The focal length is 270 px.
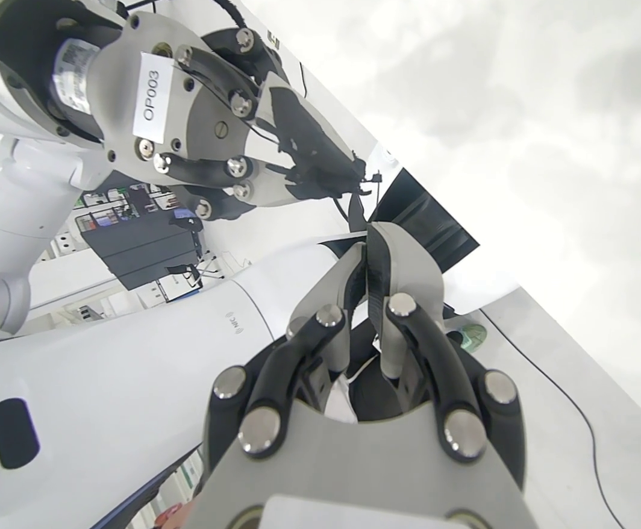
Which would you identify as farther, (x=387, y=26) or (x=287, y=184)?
(x=387, y=26)

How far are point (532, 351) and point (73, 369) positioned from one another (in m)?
1.336

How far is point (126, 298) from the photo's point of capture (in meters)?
5.579

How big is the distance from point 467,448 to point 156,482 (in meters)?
0.487

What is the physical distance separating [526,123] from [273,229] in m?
2.588

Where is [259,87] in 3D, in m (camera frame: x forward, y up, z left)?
(0.109, 0.073, 0.024)

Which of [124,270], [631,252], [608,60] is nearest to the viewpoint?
[608,60]

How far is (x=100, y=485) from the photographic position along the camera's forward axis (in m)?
0.360

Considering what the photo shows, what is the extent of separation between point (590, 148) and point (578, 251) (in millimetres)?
101

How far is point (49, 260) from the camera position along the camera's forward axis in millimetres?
5206

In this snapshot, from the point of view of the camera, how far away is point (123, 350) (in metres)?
0.418

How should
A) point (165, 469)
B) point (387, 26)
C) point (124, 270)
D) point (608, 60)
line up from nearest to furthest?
1. point (608, 60)
2. point (387, 26)
3. point (165, 469)
4. point (124, 270)

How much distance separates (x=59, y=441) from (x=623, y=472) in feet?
5.383

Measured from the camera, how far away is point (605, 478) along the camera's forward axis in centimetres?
98.0

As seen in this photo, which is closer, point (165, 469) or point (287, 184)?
point (287, 184)

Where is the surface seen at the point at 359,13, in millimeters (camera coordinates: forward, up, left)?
(315, 326, -50)

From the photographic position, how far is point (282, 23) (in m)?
0.434

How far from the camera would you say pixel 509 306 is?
3.304 ft

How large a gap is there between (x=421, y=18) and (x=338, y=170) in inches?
11.94

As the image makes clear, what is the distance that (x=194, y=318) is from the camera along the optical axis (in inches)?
18.25

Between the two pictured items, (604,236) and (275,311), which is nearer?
(604,236)

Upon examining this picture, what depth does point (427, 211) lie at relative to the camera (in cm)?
79.2

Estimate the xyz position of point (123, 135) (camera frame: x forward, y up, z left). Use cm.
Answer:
(13.5, 6.0, 8.8)
